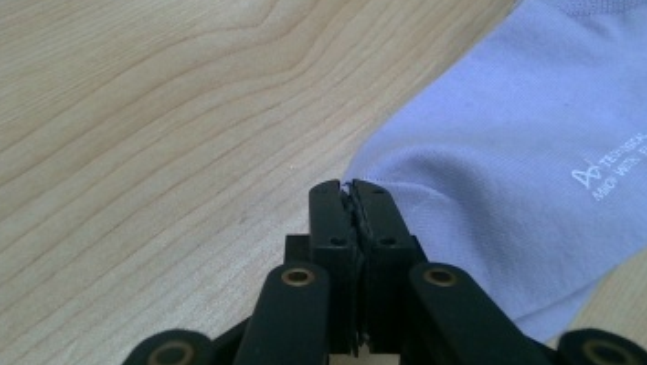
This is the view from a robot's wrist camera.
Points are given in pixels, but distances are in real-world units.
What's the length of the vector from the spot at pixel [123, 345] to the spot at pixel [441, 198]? As the crow flies, the spot at pixel [123, 345] to the spot at pixel [441, 198] is 0.096 m.
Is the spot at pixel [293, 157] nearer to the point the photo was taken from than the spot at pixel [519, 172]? nope
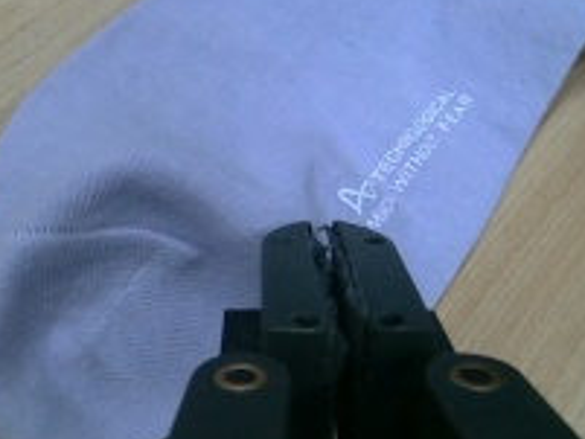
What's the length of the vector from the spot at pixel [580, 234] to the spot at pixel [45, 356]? As the crow flies, the spot at pixel [580, 234] to the spot at pixel [45, 356] is 0.108 m.
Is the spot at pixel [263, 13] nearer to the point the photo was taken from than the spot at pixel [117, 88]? nope
